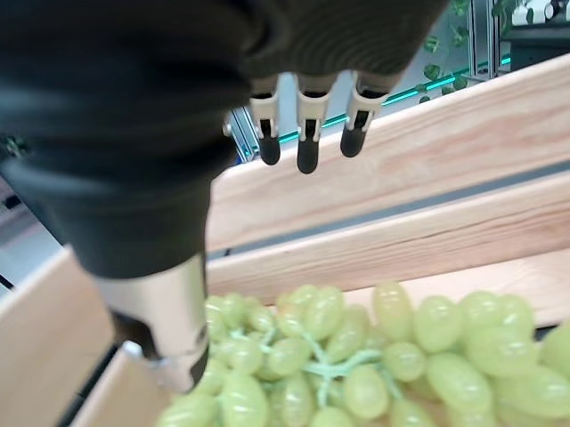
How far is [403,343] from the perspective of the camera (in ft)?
0.56

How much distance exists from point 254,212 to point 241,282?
0.288 feet

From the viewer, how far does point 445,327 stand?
0.16 m

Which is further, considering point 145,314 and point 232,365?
point 232,365

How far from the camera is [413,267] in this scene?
0.914 ft

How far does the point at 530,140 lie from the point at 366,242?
148 millimetres

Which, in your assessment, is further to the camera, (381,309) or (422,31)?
(381,309)

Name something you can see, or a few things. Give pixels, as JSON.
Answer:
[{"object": "grapes", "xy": [356, 365]}]

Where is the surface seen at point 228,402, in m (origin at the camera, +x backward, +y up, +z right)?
(-0.169, -0.105, -0.026)

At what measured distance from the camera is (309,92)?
13.3cm

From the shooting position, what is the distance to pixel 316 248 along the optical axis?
28.8 centimetres

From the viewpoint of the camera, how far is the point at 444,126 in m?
0.22

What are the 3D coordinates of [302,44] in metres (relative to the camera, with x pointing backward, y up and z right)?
(-0.062, 0.040, 0.007)

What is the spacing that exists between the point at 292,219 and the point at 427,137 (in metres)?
0.14

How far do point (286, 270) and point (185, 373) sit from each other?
0.23m

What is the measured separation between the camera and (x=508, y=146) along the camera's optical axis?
22.4 centimetres

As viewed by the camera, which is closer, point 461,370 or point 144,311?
point 144,311

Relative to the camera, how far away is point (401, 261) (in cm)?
27.9
